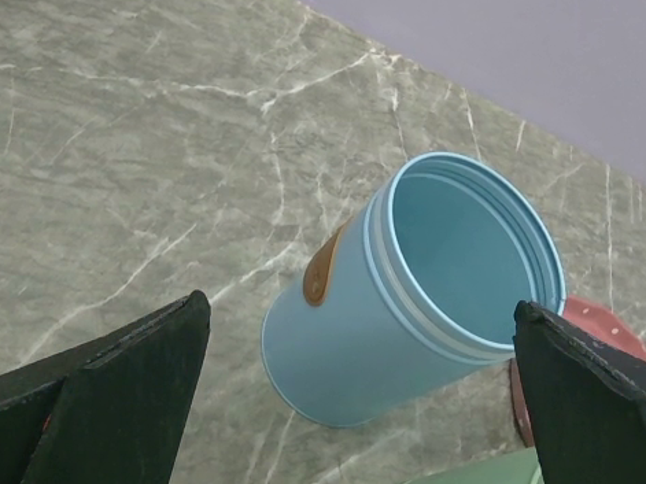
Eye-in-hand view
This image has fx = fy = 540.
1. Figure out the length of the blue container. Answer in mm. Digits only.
185
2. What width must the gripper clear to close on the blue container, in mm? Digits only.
90
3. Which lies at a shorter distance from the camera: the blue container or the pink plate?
blue container
